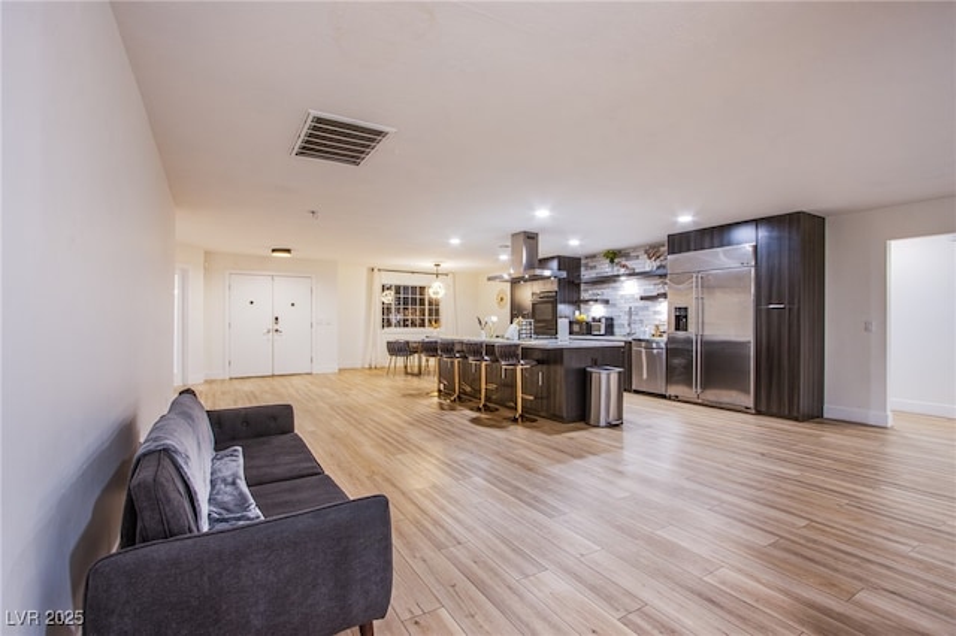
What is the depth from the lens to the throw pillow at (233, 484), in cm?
187.7
